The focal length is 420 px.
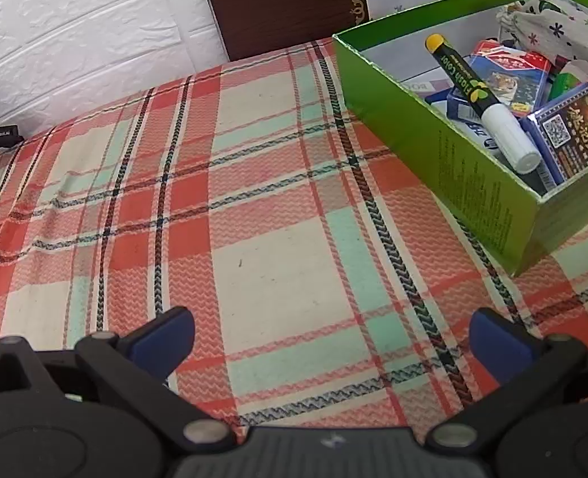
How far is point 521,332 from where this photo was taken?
10.1 cm

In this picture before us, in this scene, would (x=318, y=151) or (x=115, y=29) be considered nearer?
(x=318, y=151)

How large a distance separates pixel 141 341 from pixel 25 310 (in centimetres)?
25.5

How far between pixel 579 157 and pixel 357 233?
145 millimetres

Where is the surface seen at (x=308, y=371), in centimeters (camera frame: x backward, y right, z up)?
(-21.7, 0.7, -7.0)

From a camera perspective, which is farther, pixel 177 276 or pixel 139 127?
pixel 139 127

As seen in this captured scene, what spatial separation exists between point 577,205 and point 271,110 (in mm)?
271

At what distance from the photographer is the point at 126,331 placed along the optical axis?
0.852 feet

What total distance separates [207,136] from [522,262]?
28.4cm

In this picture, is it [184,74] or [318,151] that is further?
[184,74]

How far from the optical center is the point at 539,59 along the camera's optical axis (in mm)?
253

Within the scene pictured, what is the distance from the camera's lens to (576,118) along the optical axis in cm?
19.9

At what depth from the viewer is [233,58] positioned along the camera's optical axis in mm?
471

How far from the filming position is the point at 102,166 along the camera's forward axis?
384 millimetres

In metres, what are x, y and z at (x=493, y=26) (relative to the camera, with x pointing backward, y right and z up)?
(-0.339, 0.192, 0.205)

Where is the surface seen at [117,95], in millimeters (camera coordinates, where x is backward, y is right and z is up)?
(-492, -231, 181)

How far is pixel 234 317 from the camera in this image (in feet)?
0.817

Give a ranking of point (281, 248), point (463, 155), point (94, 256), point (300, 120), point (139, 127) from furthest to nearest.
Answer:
1. point (139, 127)
2. point (300, 120)
3. point (94, 256)
4. point (281, 248)
5. point (463, 155)

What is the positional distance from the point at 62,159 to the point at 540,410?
1.559 feet

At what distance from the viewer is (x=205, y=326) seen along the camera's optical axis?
0.251m

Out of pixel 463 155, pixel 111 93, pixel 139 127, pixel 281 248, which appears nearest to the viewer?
pixel 463 155

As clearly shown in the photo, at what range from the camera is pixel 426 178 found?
0.268 meters

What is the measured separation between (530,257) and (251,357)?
0.539ft
